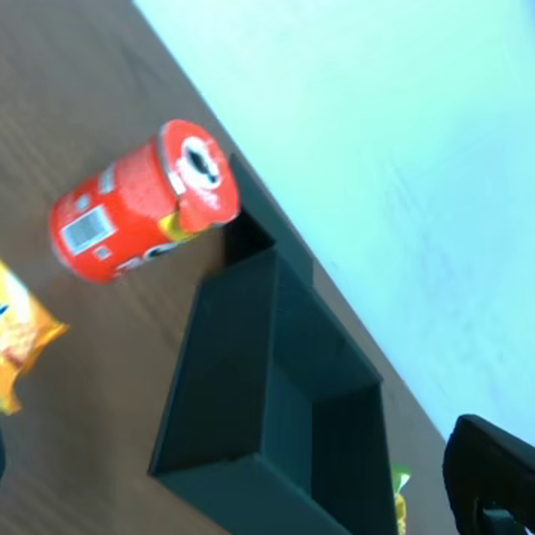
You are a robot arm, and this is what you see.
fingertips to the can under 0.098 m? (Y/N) N
